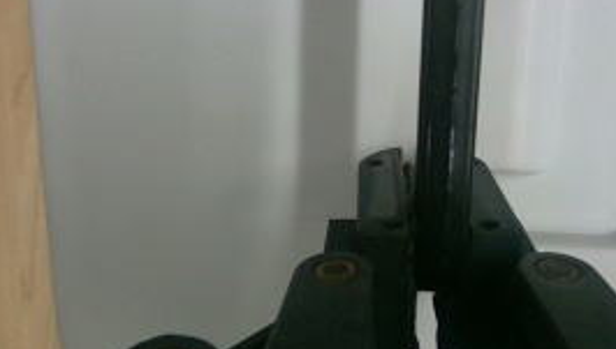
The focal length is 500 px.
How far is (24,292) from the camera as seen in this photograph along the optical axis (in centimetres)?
32.3

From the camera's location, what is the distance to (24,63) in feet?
0.961

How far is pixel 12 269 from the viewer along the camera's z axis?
0.320 metres

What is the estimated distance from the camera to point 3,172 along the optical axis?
30.7cm

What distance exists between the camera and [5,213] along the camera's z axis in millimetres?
313
